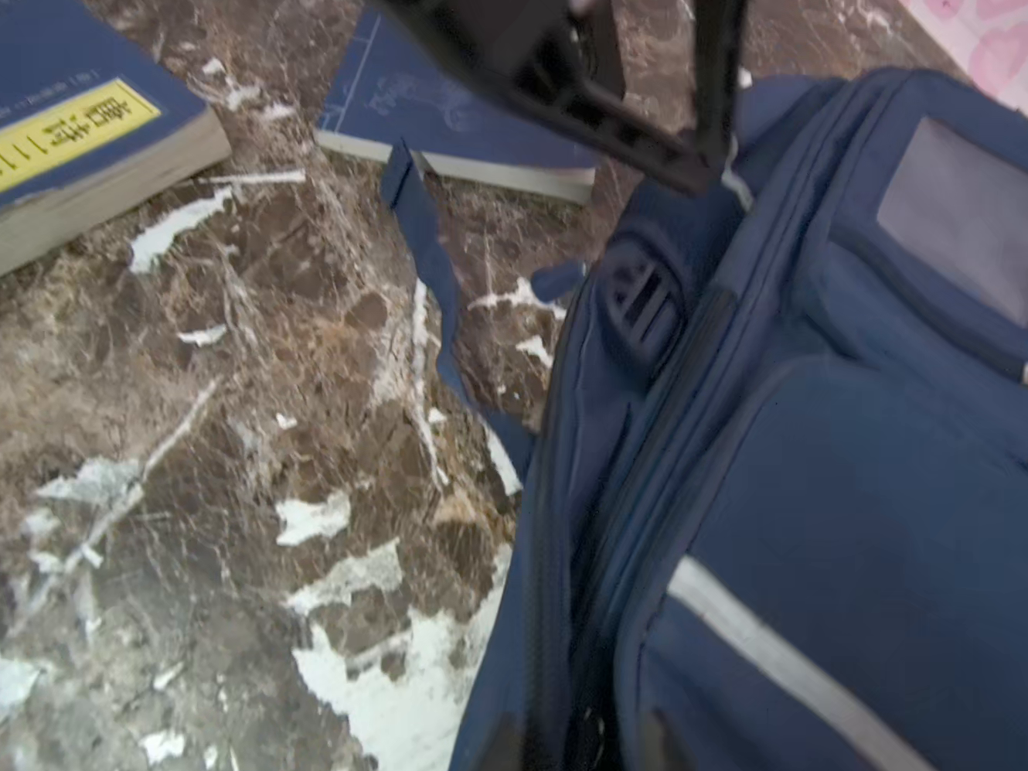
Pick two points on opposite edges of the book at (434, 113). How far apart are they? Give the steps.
Actual span ≈ 13.4 cm
Endpoints: (336, 72), (593, 181)
Apparent span = √((593 - 336)² + (181 - 72)²) = 279 px
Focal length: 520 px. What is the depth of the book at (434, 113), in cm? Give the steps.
Depth = focal length × actual span / apparent span = 520 × 13.4 / 279 = 25.0 cm
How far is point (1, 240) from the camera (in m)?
0.18
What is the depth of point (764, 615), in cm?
13.5
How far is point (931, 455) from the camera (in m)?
0.16
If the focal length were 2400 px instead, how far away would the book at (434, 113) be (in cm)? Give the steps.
Depth = focal length × actual span / apparent span = 2400 × 13.4 / 279 = 115.3 cm
